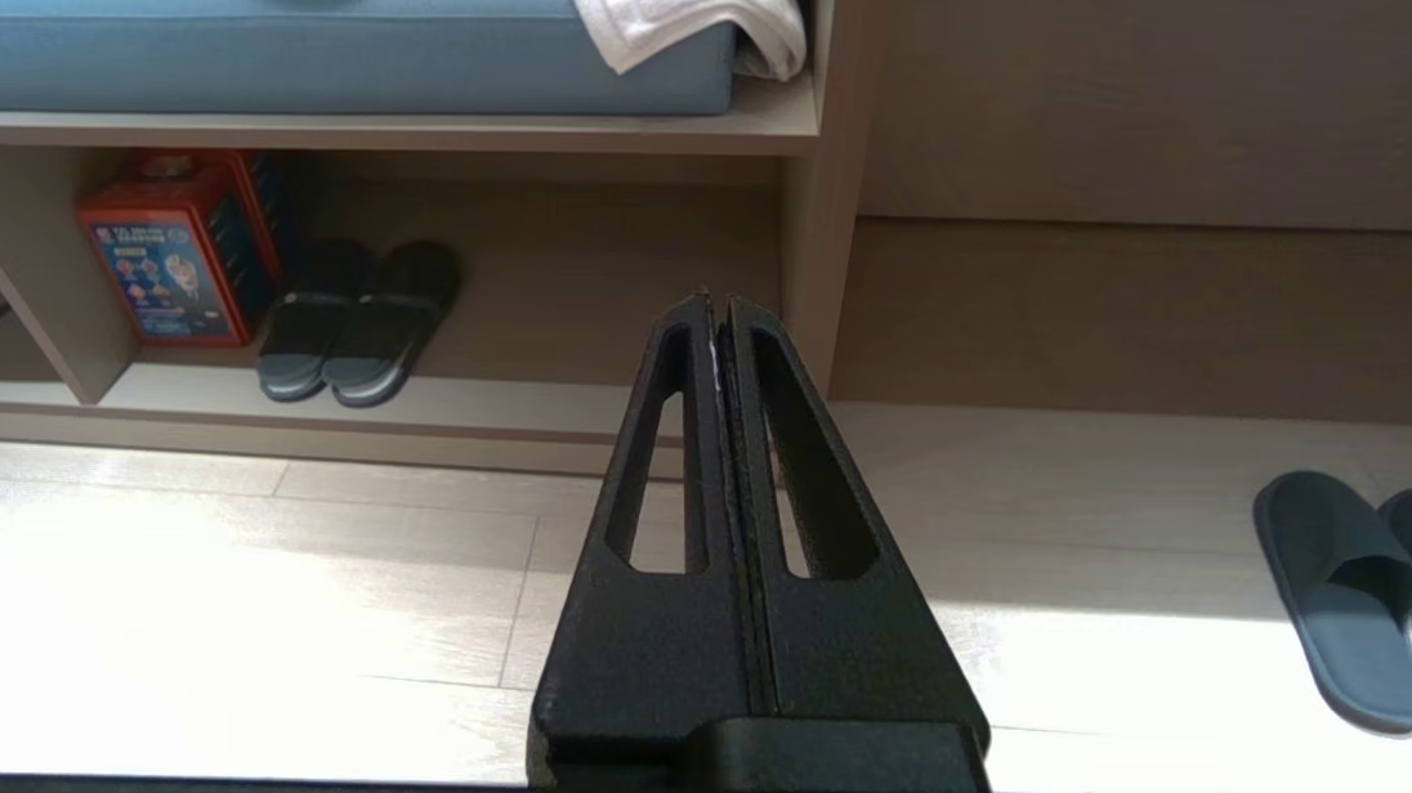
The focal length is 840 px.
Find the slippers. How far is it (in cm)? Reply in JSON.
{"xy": [1349, 587], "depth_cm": 79.6}
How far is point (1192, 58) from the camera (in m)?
1.079
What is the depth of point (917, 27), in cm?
109.7
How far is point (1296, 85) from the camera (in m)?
1.085
